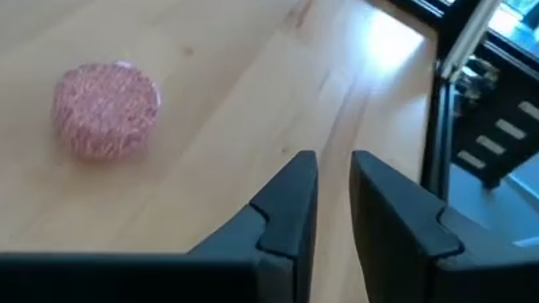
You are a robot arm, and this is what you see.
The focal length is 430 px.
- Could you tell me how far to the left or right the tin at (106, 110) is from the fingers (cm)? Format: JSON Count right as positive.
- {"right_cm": -12.3}
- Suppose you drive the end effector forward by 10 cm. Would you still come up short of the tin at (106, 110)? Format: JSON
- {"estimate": true}
